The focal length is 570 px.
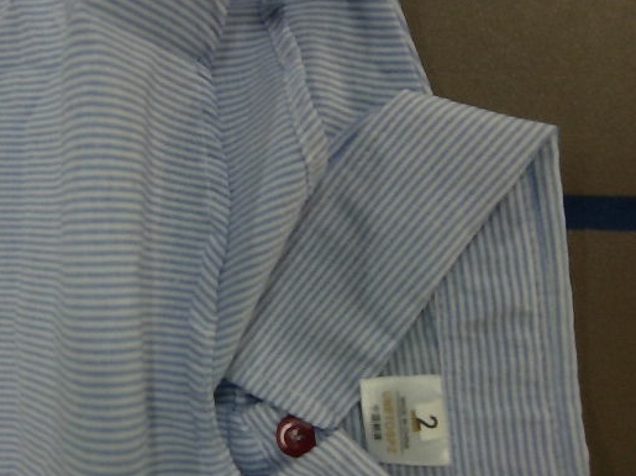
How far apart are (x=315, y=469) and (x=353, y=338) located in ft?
0.127

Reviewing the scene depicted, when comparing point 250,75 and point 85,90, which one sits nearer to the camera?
point 85,90

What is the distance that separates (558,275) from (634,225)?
0.083 feet

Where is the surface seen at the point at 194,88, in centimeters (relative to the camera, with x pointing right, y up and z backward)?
(-3.7, 4.5, -16.9)

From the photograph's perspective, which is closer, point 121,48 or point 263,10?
point 121,48

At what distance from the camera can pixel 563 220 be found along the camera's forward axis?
6.33 inches

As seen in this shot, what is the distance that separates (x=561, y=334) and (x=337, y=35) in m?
0.109

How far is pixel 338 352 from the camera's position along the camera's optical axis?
17.1cm

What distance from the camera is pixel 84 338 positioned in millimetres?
154

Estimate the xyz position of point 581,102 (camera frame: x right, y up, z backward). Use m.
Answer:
(0.075, 0.038, -0.165)

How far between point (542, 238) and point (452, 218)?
25 millimetres

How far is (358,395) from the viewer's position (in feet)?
0.562

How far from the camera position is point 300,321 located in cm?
17.4

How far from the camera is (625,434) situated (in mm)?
161

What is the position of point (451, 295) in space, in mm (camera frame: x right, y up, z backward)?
(38, -16, -166)

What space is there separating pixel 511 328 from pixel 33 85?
173mm

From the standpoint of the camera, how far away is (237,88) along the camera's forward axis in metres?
0.177

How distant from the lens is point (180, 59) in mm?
167

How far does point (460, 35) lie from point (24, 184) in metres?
0.149

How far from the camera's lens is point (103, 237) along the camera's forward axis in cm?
15.5

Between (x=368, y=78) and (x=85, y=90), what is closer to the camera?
(x=85, y=90)
